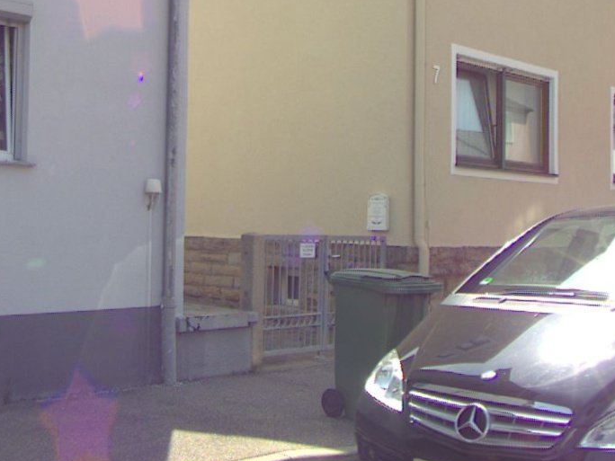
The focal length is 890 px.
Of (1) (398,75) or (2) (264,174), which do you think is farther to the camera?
(2) (264,174)

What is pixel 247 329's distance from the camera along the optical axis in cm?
836

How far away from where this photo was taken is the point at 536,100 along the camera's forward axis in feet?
42.7

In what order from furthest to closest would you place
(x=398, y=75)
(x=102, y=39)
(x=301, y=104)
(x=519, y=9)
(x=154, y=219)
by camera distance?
1. (x=519, y=9)
2. (x=301, y=104)
3. (x=398, y=75)
4. (x=154, y=219)
5. (x=102, y=39)

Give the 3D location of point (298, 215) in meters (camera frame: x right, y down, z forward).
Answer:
(-0.13, -0.18, 11.18)

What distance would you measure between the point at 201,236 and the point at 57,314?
5.53 meters

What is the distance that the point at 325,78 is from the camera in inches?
431

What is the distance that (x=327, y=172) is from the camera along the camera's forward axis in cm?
1092

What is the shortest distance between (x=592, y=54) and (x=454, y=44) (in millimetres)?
3721

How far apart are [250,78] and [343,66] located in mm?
1503

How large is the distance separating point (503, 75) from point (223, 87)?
3.89 m

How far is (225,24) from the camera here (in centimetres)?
1201

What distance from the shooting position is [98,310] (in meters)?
6.95

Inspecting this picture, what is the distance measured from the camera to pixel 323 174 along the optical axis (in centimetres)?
1095

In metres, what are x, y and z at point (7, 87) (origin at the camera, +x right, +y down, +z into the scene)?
(-2.25, -1.04, 6.39)

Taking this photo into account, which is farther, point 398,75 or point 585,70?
point 585,70

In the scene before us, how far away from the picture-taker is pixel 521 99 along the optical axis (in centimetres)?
1398

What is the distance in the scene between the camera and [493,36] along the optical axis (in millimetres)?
11834

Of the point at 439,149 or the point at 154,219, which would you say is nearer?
the point at 154,219

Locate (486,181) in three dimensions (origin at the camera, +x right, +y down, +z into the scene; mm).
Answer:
(2193, -614, 11790)

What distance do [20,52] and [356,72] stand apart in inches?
199

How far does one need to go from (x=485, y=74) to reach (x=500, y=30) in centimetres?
70

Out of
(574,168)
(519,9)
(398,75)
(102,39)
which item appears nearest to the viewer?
(102,39)
